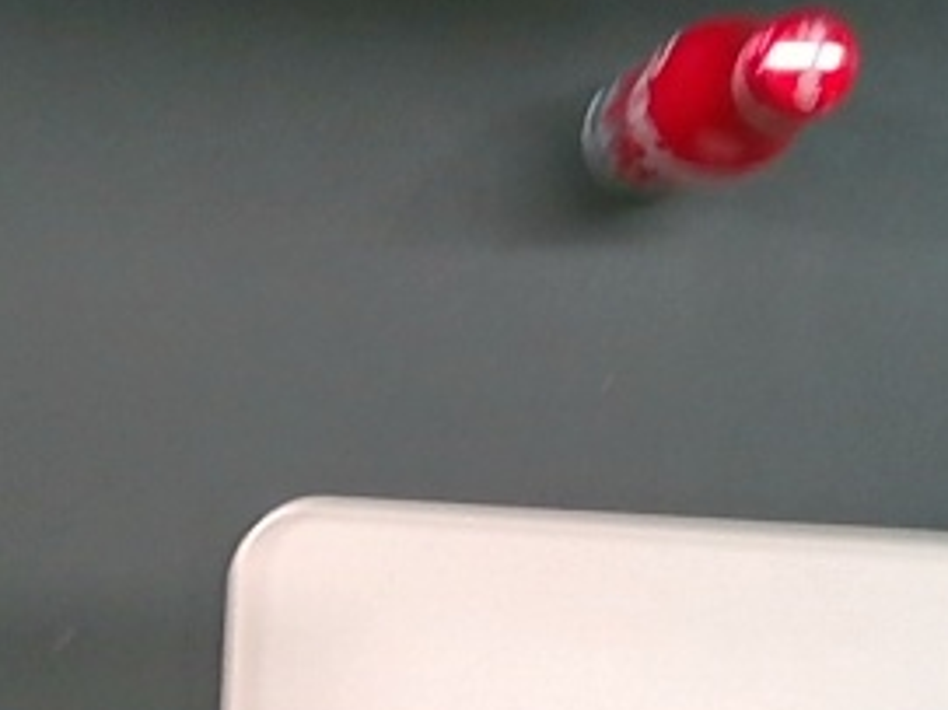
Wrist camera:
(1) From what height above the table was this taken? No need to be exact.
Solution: The camera is at 56 cm.
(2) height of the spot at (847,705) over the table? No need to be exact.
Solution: Its height is 0 cm.
